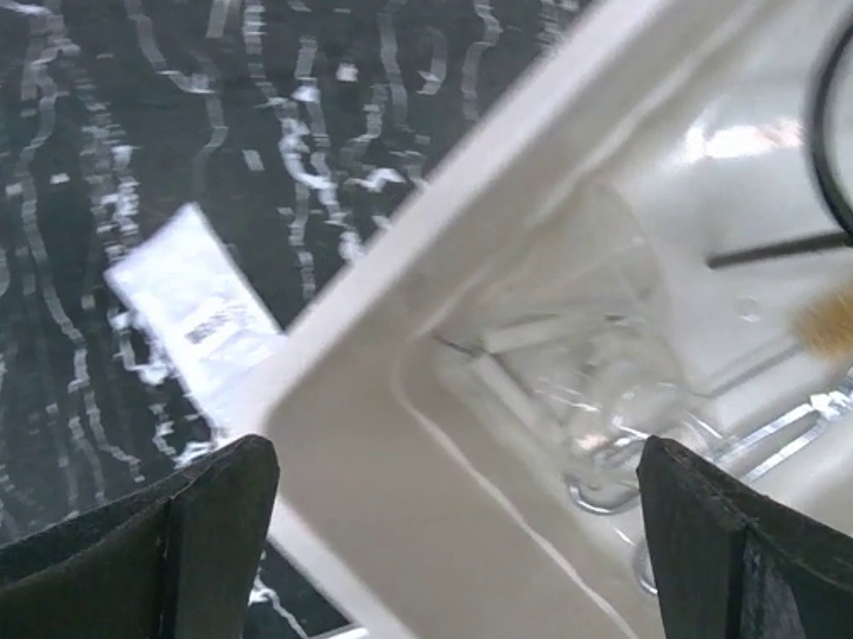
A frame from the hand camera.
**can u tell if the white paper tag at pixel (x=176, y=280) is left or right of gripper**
Left

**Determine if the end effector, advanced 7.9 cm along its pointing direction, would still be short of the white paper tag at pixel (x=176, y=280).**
Yes

